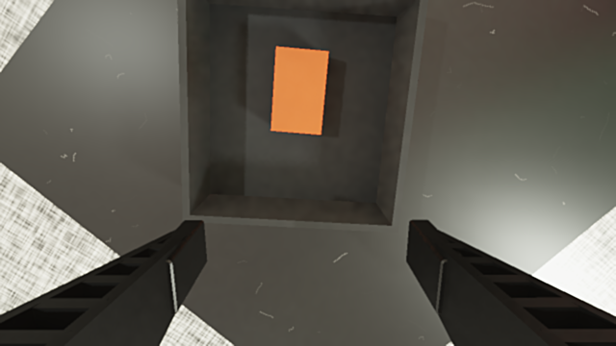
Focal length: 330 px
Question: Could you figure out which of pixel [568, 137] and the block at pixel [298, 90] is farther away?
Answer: pixel [568, 137]

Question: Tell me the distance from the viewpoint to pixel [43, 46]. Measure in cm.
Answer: 23.2 cm

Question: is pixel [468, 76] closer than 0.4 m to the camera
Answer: yes

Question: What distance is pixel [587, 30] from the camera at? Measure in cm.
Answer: 23.4 cm

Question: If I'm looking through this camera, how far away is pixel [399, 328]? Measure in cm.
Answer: 28.6 cm

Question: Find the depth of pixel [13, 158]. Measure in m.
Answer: 0.249 m

